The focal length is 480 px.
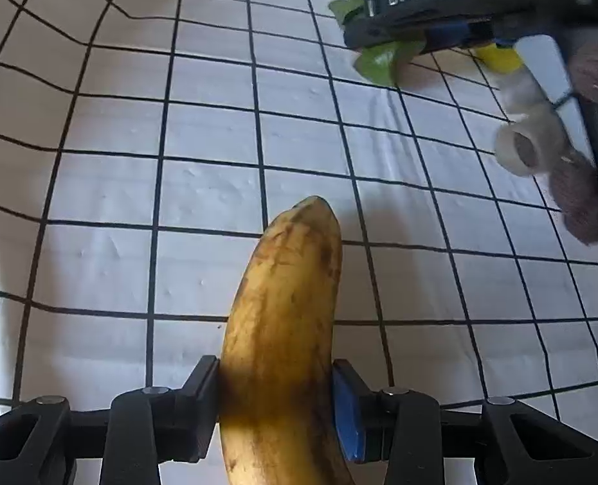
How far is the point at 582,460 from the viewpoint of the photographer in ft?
0.21

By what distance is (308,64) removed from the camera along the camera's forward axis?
0.28 metres

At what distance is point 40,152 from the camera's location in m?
0.19

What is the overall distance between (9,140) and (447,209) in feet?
0.73

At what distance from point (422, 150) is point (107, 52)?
0.19 metres

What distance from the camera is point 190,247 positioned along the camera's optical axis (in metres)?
0.19

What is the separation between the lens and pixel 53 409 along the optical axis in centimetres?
8.0

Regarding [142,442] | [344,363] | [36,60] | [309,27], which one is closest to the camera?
[142,442]

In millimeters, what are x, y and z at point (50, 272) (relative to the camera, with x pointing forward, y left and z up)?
(167, 95, -11)

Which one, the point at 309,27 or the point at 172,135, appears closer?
the point at 172,135

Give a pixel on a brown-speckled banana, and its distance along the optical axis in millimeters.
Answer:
(286, 343), 132 millimeters

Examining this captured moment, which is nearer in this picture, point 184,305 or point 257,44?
point 184,305

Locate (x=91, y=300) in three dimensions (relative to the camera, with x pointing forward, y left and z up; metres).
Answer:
(0.167, 0.077, -0.021)

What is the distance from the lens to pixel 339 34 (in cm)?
31.5

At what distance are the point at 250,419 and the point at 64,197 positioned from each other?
0.419ft

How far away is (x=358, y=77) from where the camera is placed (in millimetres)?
291

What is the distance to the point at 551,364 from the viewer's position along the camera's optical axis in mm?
220
